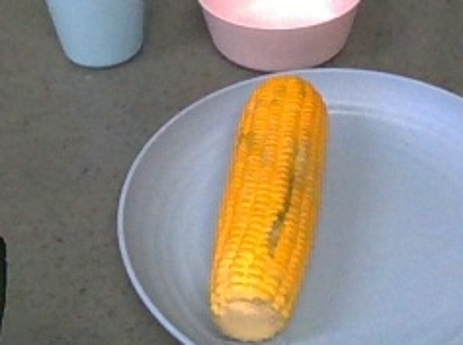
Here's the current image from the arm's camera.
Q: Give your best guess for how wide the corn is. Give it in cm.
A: Roughly 4.6 cm.
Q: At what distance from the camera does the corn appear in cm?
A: 36.6 cm.
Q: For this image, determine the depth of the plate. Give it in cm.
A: 38.9 cm or so.
